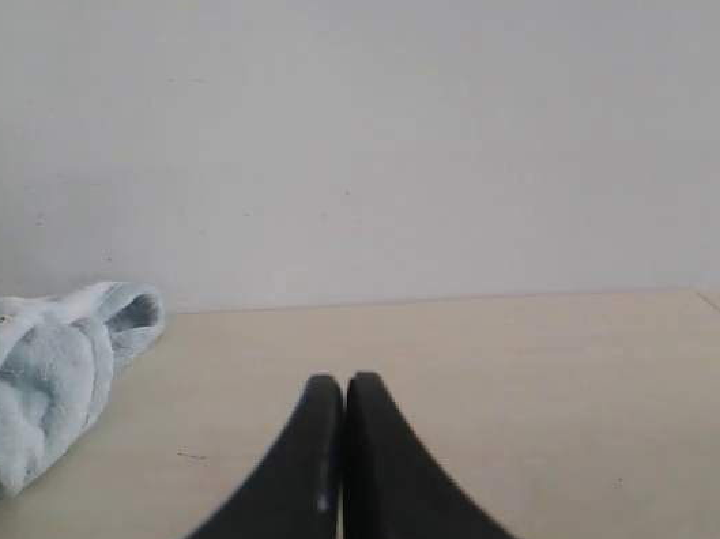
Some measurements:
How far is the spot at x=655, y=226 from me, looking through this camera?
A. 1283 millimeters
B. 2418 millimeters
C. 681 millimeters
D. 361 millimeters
C
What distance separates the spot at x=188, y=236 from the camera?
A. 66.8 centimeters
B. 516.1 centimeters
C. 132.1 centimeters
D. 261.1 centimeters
A
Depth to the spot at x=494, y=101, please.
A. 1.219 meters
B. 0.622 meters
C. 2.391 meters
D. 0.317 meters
B
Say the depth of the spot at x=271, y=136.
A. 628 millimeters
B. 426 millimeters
A
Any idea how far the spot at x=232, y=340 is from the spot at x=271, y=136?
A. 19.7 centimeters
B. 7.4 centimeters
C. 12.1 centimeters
A
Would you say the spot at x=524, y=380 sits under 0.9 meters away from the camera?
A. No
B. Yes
B
